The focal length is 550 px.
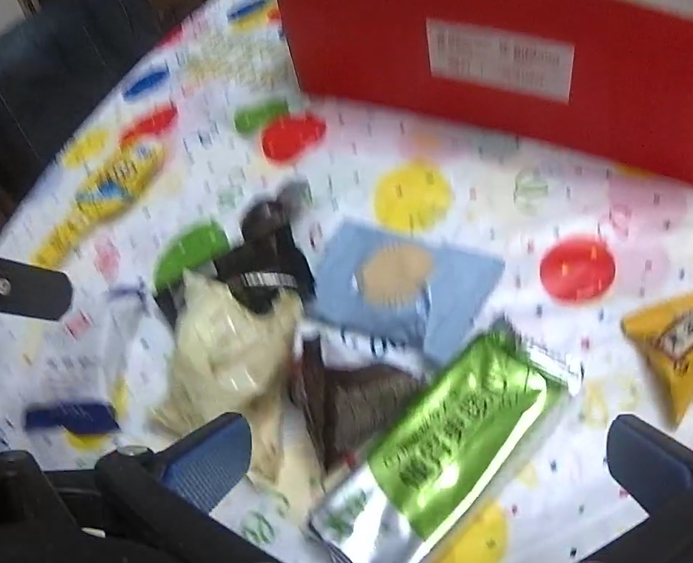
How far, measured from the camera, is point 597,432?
8.04 inches

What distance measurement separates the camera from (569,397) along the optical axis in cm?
21.2

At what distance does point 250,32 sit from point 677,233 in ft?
1.241

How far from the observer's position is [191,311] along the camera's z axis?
216mm

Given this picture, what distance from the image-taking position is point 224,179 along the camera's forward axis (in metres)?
0.336

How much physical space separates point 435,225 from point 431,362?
7.9 centimetres

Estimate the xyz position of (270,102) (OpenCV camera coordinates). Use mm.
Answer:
(-56, -125, 373)

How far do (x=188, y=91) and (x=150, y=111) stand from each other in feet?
0.113

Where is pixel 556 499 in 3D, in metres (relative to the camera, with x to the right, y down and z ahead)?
(0.080, 0.086, 0.192)

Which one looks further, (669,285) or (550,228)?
(550,228)

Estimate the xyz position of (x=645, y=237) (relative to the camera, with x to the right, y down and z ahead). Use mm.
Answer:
(152, -23, 253)

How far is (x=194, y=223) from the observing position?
1.046 feet

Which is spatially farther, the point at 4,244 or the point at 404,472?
the point at 4,244

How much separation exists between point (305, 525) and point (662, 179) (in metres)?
0.258

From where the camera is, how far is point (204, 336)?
20.9 cm

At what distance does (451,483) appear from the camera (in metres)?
0.190

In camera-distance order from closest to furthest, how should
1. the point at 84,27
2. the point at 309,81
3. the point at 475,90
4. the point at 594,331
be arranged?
the point at 594,331 → the point at 475,90 → the point at 309,81 → the point at 84,27

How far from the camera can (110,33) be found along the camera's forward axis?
22.77 inches

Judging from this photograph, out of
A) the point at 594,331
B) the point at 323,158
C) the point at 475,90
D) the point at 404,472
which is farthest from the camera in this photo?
the point at 323,158

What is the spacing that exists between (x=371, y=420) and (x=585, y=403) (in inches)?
3.54

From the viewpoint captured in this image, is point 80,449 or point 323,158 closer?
point 80,449

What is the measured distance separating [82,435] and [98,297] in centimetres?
8.5

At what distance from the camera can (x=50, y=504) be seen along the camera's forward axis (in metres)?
0.071
